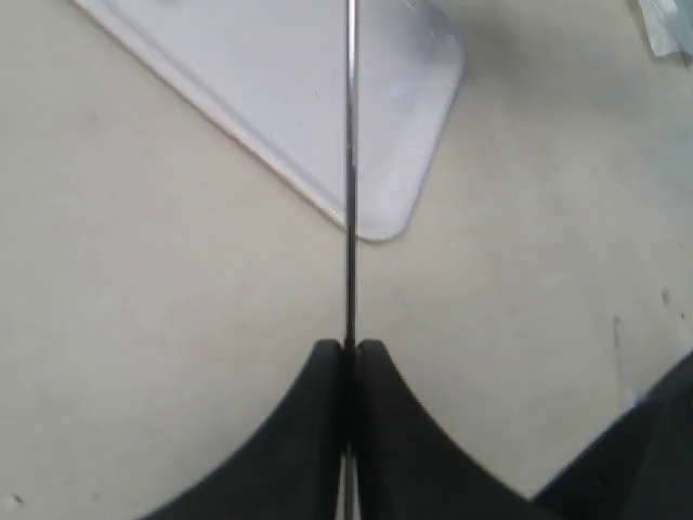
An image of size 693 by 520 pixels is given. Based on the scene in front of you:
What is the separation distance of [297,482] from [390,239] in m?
0.23

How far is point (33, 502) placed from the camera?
167 mm

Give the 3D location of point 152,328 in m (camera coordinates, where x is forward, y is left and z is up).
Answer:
(0.203, 0.073, -0.035)

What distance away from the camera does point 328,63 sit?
0.30m

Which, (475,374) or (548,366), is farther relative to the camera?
(548,366)

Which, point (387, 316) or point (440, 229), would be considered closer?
point (387, 316)

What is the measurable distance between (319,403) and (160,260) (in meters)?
0.14

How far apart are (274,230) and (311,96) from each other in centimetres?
8.0

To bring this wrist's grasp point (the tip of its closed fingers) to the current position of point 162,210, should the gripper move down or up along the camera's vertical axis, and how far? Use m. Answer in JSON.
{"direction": "up", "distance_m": 0.042}

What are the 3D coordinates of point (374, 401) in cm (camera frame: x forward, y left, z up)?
(8.8, -0.5, -2.7)

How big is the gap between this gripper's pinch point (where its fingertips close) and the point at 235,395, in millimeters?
111

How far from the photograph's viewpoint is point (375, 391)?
0.299 feet

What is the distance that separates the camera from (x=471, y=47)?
0.40m

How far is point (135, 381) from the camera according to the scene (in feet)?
0.64

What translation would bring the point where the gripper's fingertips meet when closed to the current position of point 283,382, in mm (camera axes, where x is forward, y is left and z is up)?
(110, 28, -31)

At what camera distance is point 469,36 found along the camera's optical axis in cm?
39.7

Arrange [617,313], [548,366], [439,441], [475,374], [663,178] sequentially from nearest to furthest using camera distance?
[439,441] → [475,374] → [548,366] → [617,313] → [663,178]

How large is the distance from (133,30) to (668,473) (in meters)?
0.43

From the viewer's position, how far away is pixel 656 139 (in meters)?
0.58

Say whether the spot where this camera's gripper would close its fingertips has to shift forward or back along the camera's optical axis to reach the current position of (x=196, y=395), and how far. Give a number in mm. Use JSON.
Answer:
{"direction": "forward", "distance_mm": 86}

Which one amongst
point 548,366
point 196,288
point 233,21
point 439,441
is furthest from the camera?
point 548,366

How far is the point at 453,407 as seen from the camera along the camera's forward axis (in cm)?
28.7

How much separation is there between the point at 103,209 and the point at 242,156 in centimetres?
6.8

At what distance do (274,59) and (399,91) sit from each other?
0.290 ft

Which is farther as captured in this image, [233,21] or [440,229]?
[440,229]

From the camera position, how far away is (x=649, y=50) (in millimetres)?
645

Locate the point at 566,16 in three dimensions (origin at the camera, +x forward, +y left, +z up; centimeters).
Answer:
(51.8, -21.3, 21.0)
